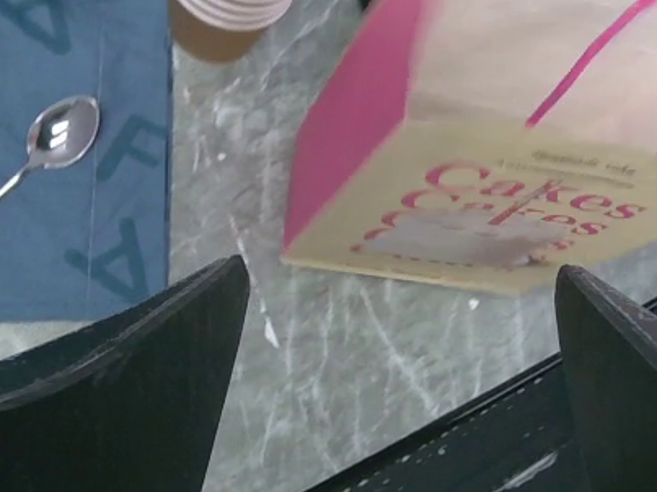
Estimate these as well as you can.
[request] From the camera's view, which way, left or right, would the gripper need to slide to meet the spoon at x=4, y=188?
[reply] left
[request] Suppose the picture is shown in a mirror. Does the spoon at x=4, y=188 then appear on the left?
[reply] no
